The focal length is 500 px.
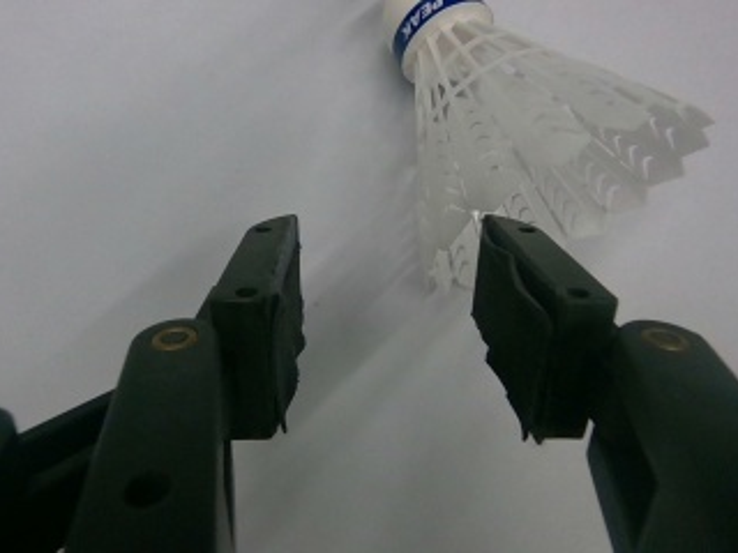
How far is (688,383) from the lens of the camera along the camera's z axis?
0.219 feet

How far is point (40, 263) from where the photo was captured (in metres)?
0.125

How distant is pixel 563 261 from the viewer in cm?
8.8

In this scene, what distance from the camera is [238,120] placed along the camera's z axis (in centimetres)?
13.7

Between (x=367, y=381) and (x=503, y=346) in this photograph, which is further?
(x=367, y=381)

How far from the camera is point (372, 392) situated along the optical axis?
13.4 cm

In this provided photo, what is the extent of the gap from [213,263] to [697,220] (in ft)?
0.471

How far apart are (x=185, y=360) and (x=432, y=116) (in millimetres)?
69

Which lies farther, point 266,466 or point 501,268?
point 266,466

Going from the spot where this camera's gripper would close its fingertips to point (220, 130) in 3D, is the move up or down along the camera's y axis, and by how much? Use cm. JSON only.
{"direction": "up", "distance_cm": 3.6}

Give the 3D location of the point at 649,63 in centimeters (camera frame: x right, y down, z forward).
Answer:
(8.8, -6.7, 15.9)

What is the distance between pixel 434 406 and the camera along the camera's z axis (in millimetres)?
136

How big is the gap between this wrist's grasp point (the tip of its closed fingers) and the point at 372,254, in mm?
30

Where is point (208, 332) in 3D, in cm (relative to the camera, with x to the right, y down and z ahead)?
(-2.4, 0.9, 7.5)

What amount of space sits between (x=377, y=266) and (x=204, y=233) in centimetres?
4.7

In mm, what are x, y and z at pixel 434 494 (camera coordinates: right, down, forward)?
(17, 58, 133)

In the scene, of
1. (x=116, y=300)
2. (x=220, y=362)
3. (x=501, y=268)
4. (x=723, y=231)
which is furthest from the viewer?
(x=723, y=231)

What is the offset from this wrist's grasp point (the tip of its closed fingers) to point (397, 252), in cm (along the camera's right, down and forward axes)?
(0.6, -0.2, 3.1)

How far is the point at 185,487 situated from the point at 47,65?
0.434 ft

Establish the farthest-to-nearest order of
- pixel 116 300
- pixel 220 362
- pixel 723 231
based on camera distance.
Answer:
pixel 723 231 → pixel 116 300 → pixel 220 362

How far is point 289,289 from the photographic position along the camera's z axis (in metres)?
0.088

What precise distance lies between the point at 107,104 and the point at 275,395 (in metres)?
0.102

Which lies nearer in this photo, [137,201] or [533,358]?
[533,358]

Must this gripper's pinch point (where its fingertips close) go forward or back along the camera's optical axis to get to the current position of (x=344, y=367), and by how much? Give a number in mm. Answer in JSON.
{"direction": "forward", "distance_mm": 26}

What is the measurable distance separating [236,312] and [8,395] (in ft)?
0.284

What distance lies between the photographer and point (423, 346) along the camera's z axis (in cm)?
13.7

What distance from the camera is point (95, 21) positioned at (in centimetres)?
13.5
